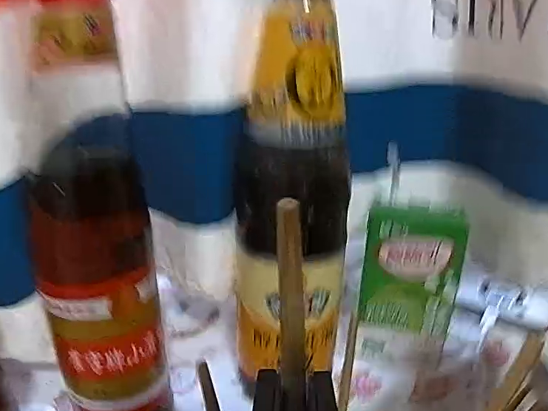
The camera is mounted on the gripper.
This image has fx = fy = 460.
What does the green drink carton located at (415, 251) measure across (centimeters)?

Somewhere near 6.3 cm.

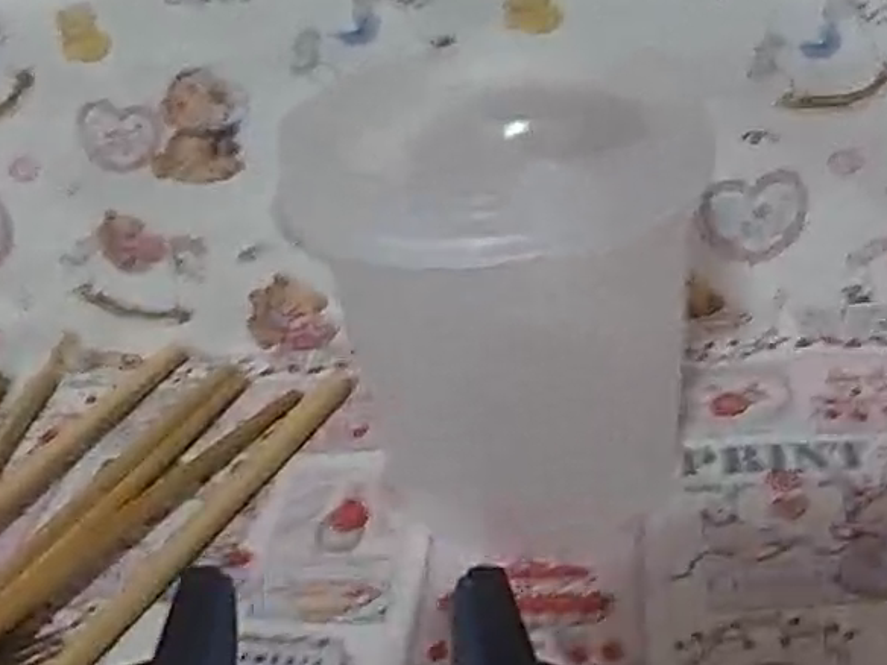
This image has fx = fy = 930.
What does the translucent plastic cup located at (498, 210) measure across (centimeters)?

Somewhere near 7.4 cm.

